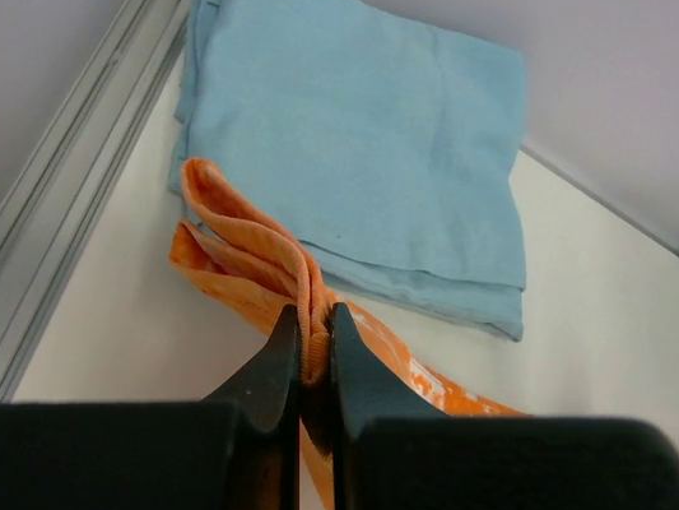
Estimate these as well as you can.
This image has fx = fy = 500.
Q: Which is nearer to the camera, would you say: the surface at (260, 64) or the trousers at (243, 244)?
A: the trousers at (243, 244)
Q: am i right that the surface at (273, 191) is further from camera than the surface at (441, 274)
Return a boolean.
A: false
Q: In this picture, how far from the camera is the surface at (13, 290)? A rough figure will do.
A: about 28 centimetres
Q: Work out whether the surface at (415, 477) or the surface at (387, 68) is the more distant one.
A: the surface at (387, 68)
Q: Estimate the distance between the camera and the surface at (152, 72). A rough figure will do.
A: about 38 centimetres
Q: what's the real distance the surface at (441, 274) to the trousers at (243, 244)
A rough figure will do.
A: about 28 centimetres
